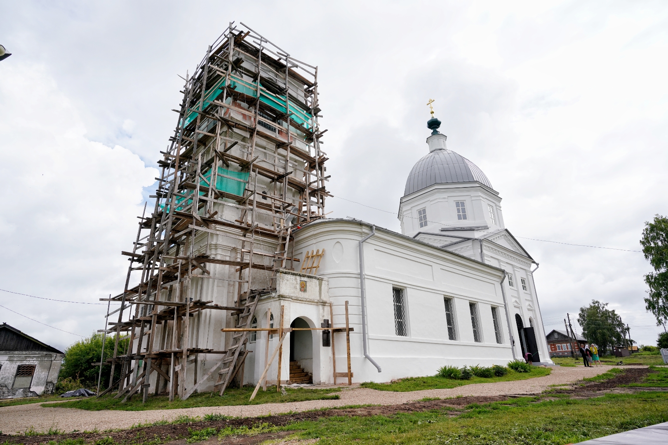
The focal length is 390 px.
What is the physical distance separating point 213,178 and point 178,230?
2751 mm

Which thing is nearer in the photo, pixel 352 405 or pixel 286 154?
pixel 352 405

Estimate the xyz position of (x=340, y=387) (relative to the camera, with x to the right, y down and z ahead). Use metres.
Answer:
(0.21, 5.36, 12.68)

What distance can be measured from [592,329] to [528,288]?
27101mm

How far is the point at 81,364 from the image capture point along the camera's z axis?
98.2ft

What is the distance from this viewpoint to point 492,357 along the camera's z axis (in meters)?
21.5

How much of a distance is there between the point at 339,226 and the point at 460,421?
10.8m

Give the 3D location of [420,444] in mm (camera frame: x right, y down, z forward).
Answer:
(1029, 2644, 4648)

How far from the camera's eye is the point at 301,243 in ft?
58.2

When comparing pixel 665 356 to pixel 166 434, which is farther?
pixel 665 356

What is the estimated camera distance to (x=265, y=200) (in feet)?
61.1

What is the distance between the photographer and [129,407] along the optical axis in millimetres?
11352

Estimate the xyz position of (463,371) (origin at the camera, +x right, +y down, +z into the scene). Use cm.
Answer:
(536, 616, 1617)

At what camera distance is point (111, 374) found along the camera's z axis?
15359 millimetres

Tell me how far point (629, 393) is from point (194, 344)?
45.2ft

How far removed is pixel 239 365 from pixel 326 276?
4.70 metres

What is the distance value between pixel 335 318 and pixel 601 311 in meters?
49.0

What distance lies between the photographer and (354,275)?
1573 cm

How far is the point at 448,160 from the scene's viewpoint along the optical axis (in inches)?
1214

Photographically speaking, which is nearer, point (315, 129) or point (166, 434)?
point (166, 434)

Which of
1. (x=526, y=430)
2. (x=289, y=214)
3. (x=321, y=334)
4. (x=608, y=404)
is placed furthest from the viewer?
(x=289, y=214)

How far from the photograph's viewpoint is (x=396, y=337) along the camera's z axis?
1623 cm

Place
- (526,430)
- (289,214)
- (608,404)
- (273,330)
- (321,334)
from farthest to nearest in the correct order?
(289,214) → (321,334) → (273,330) → (608,404) → (526,430)
